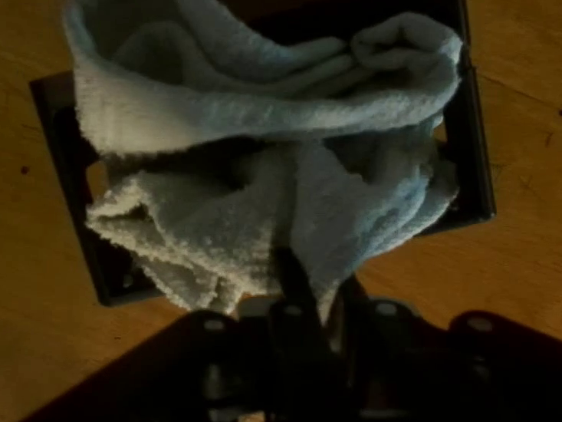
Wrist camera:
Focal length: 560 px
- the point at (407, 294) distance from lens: 34.3 cm
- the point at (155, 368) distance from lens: 10.3 cm
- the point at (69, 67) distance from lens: 29.2 cm
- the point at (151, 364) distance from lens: 10.4 cm
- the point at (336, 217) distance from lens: 16.7 cm
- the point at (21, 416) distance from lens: 33.7 cm
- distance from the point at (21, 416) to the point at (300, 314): 28.8 cm
